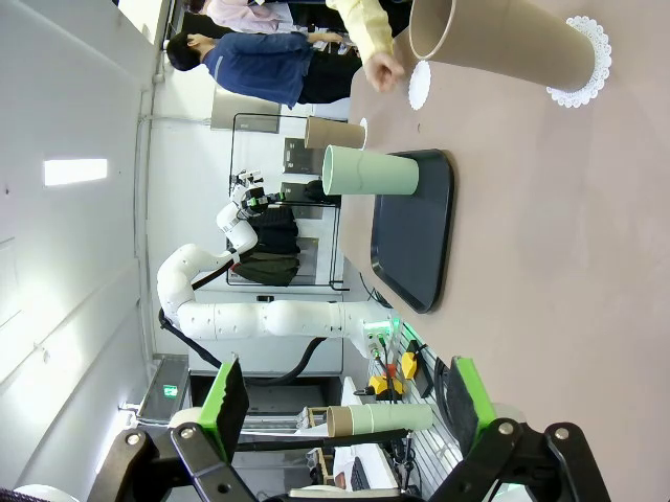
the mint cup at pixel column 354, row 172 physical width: 7.2 cm.
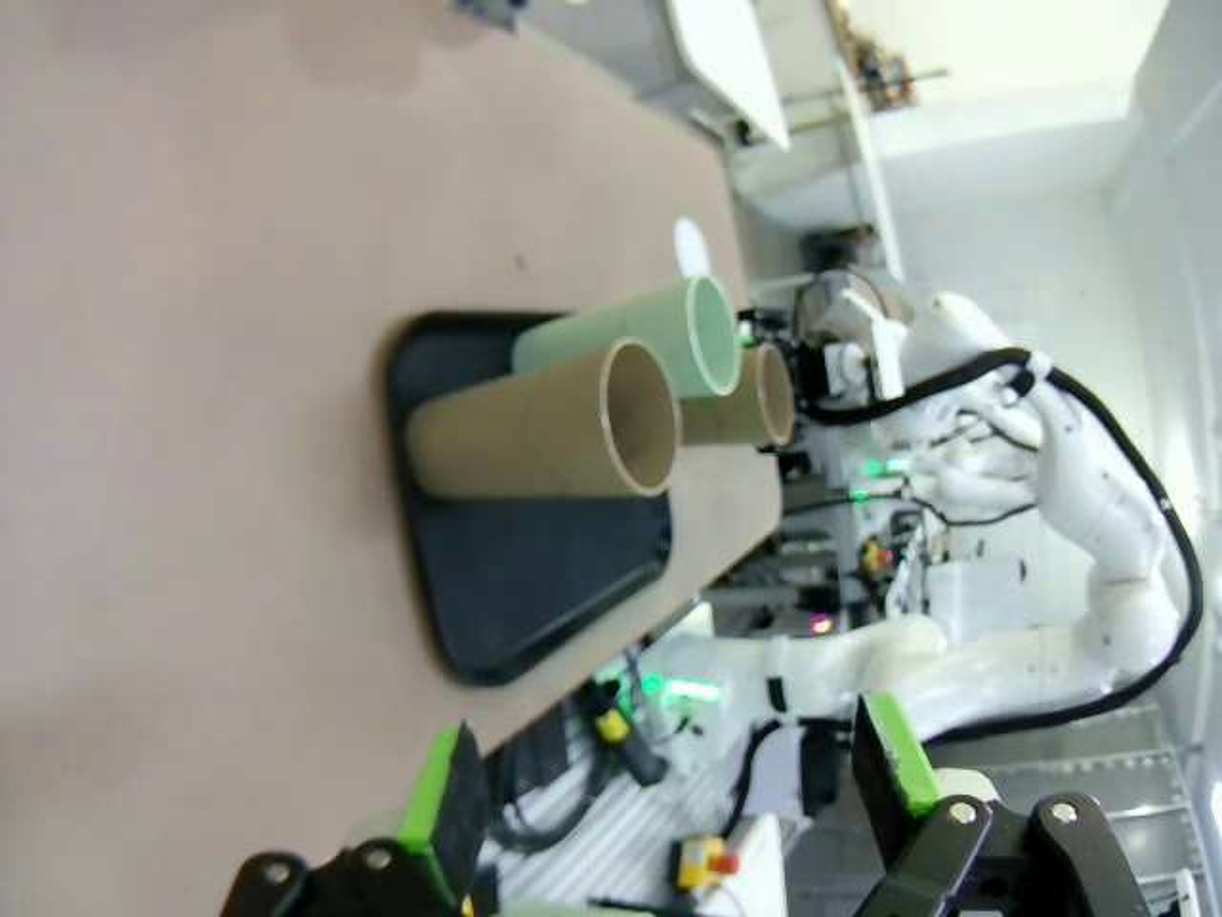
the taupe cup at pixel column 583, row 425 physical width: 7.1 cm.
